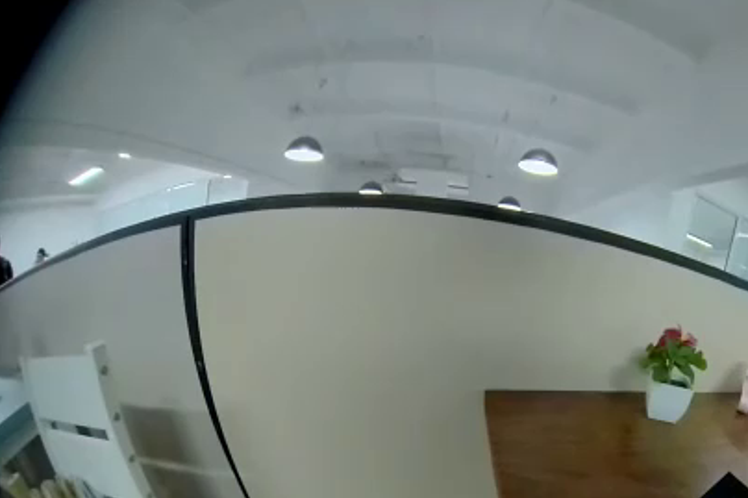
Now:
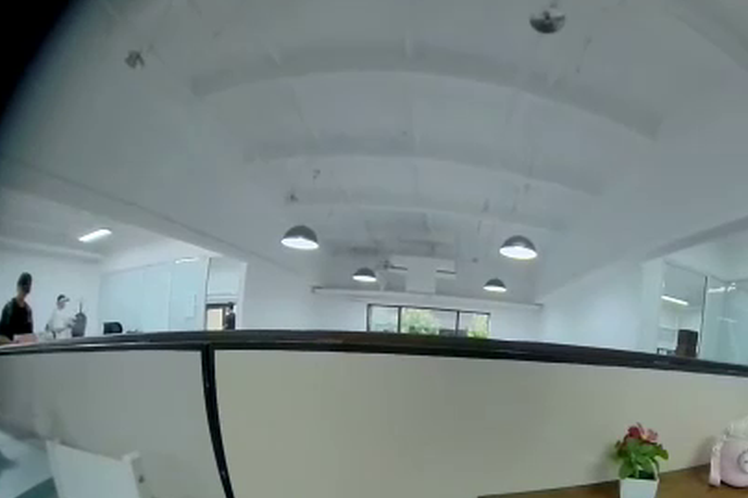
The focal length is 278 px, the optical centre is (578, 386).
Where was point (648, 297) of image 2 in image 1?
[674, 229]
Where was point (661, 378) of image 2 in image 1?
[701, 283]
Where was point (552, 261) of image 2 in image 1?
[574, 181]
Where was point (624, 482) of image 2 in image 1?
[655, 389]
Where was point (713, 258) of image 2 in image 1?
[747, 199]
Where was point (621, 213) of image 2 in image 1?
[654, 137]
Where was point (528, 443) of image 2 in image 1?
[548, 332]
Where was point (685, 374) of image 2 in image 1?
[726, 286]
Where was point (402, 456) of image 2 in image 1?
[399, 335]
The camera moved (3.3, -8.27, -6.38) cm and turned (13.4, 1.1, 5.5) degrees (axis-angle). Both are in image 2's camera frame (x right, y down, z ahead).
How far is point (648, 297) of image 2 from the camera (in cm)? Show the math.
In image 1: (674, 229)
Lens distortion: too large to triangulate
Depth ~ 342.0 cm
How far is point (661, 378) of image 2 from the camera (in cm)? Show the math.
In image 1: (701, 283)
Lens distortion: too large to triangulate
Depth ~ 61.6 cm
